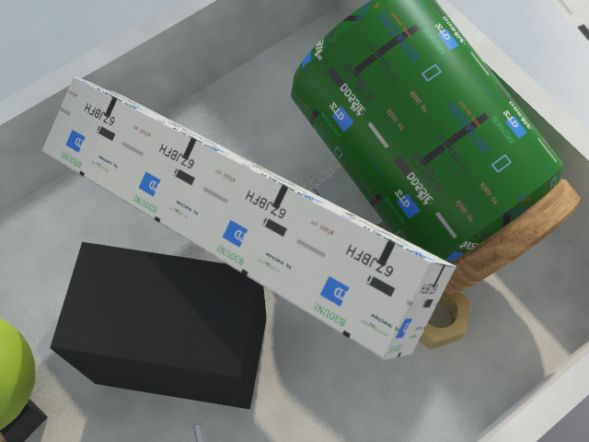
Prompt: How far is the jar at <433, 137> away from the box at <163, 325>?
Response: It's about 0.149 m.

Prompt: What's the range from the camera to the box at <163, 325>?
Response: The depth is 0.319 m.

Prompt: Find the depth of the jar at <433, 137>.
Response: I'd say 0.321 m.

